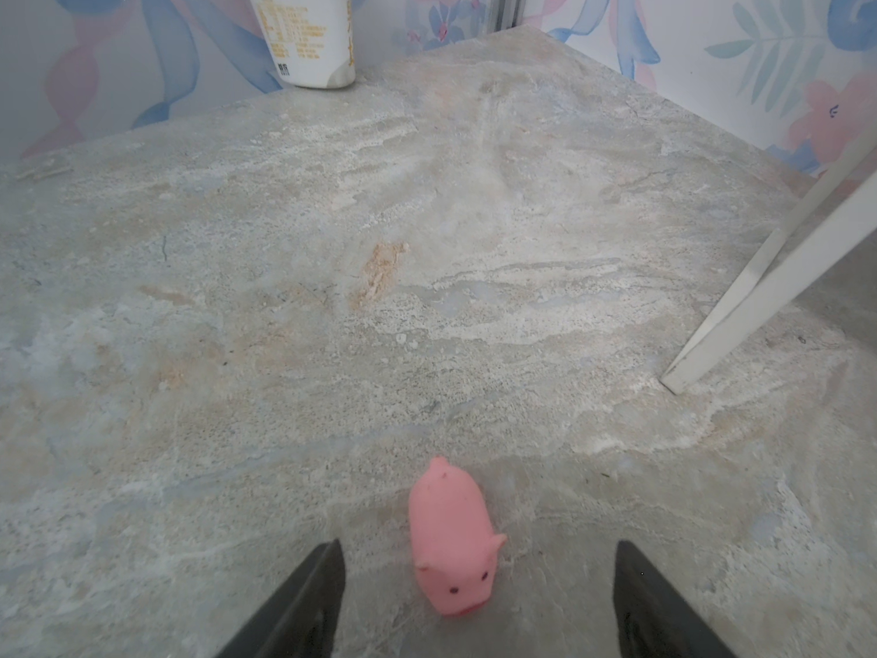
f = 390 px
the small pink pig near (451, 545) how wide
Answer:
0.029m
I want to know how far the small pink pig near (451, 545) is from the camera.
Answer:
0.134m
